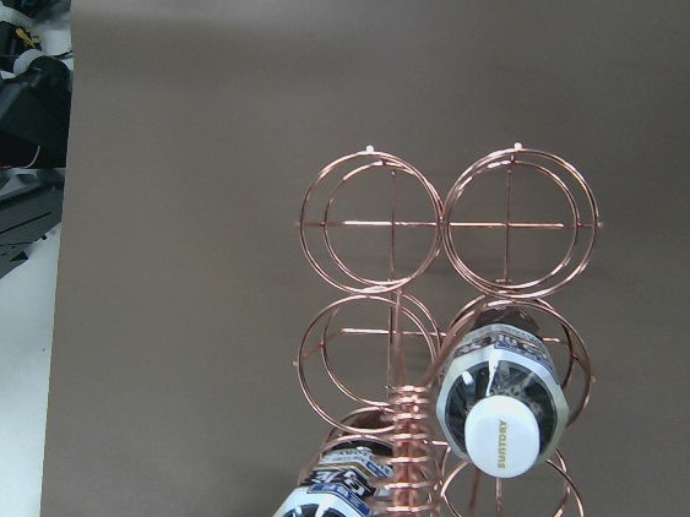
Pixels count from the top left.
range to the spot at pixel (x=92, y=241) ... 57.7 cm
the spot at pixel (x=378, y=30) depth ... 50.6 cm
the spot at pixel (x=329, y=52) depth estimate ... 51.7 cm
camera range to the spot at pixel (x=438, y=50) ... 49.8 cm
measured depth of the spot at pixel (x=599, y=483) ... 49.9 cm
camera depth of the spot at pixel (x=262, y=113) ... 53.3 cm
